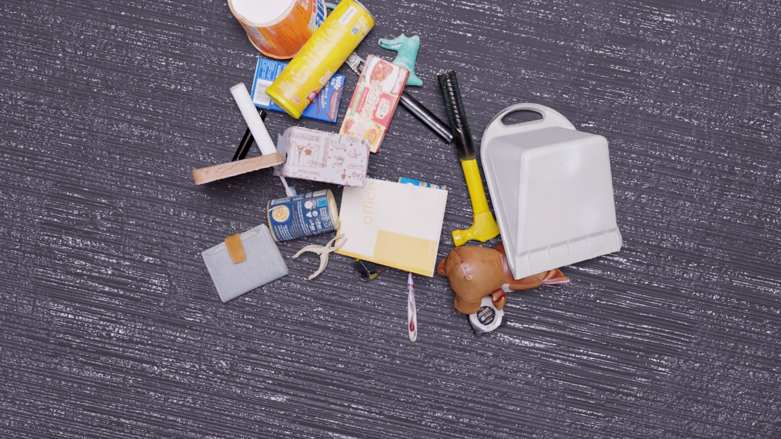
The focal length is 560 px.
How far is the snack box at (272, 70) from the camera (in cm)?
99.3
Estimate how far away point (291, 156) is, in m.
0.843
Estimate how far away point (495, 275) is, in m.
0.896
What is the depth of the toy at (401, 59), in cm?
98.7
